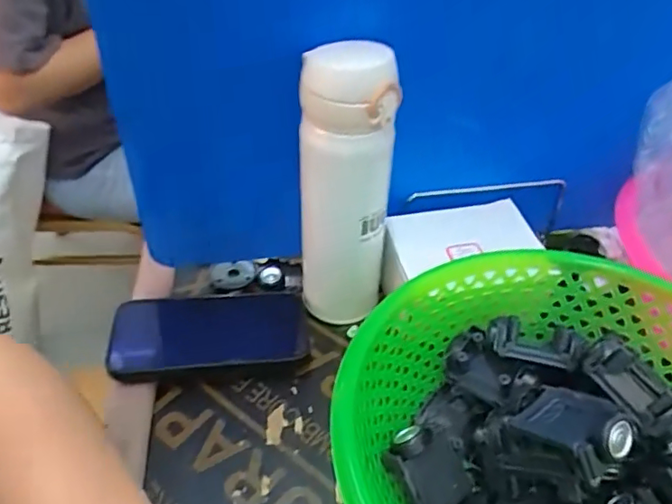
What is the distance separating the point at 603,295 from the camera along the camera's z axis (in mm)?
384

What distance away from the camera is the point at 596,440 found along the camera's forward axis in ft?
0.865

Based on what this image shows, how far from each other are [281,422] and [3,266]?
0.743 meters

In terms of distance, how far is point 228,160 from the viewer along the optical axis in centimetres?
40.6

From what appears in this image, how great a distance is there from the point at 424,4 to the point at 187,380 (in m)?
0.306

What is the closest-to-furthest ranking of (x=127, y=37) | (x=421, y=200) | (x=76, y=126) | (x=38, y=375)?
(x=127, y=37), (x=38, y=375), (x=421, y=200), (x=76, y=126)

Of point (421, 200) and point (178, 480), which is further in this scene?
point (421, 200)

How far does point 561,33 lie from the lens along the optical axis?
0.440 m

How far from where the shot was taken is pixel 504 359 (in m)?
0.354

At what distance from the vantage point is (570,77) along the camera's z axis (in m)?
0.481

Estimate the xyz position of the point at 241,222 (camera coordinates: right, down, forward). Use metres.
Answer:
(-0.080, -0.025, 0.472)

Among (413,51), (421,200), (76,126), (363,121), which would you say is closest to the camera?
(363,121)

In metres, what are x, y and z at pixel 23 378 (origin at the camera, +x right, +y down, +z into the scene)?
(-0.162, 0.065, 0.289)

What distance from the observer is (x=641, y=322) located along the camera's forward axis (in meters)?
0.374

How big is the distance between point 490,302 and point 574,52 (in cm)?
22.8

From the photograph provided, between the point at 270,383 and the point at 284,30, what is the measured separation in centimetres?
24.9

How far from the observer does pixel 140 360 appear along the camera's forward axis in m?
0.410

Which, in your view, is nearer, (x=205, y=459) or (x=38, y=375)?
(x=38, y=375)

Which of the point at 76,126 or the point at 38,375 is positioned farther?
the point at 76,126

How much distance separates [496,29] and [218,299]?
300 mm

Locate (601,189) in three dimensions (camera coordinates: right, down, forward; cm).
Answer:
(27.5, -6.5, 57.8)

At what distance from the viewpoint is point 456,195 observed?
0.477m

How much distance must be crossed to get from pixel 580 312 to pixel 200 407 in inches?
11.00
